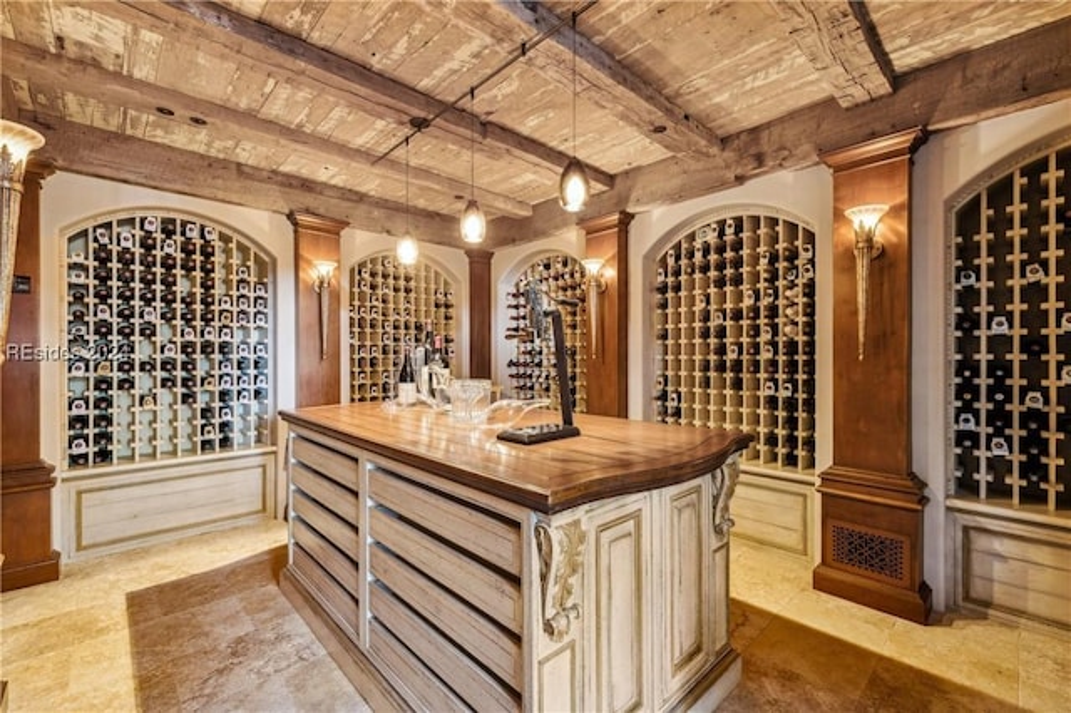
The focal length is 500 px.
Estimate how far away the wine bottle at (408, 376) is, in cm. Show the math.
Opposite edges: (407, 349), (407, 405)
Actual span: about 34.4 cm
Span in the image = 405 - 349 = 56 px
Depth = focal length * actual span / span in the image = 500 * 34.4 / 56 = 307.1 cm
